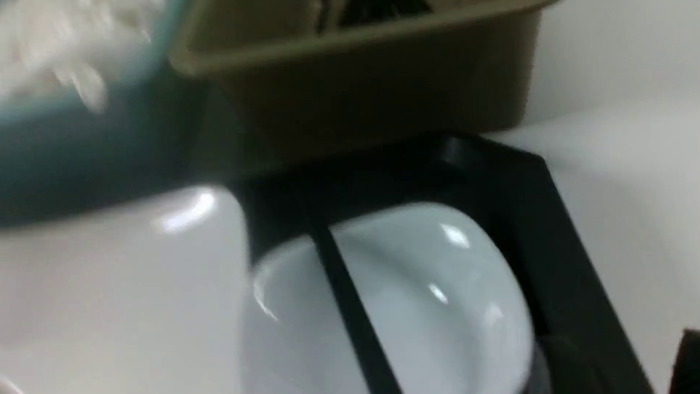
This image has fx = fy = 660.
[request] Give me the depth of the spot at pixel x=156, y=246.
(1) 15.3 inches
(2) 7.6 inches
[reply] 1
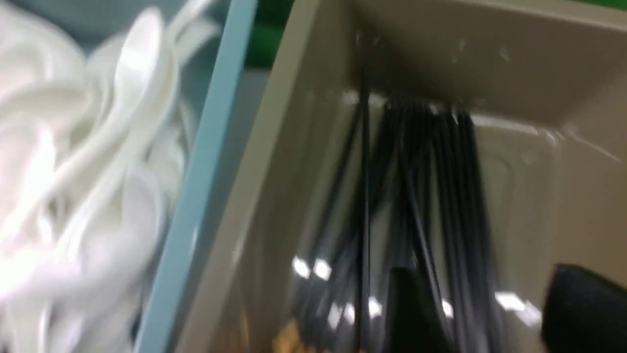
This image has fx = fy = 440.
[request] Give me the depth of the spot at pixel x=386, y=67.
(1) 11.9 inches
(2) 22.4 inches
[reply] 1
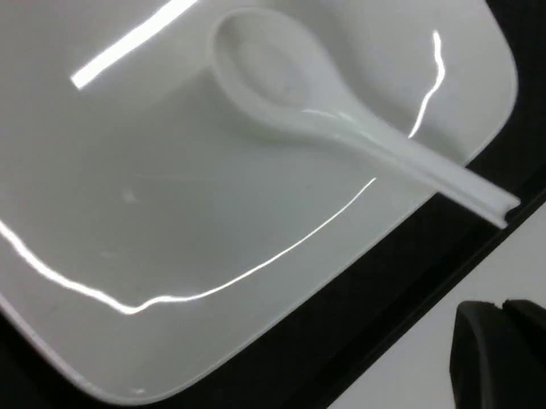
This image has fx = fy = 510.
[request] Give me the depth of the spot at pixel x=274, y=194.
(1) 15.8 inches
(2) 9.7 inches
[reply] 2
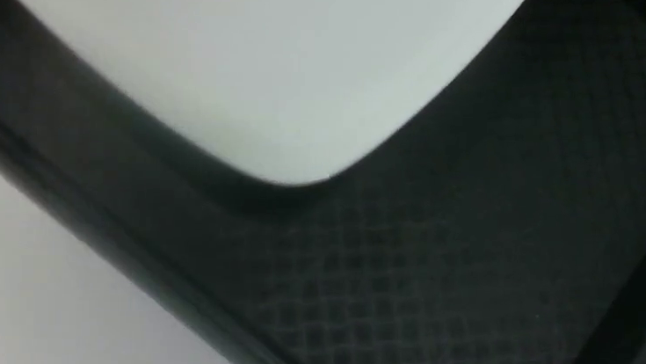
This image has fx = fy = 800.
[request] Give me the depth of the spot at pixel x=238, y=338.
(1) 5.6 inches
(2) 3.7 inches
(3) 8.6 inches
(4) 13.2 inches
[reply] 4
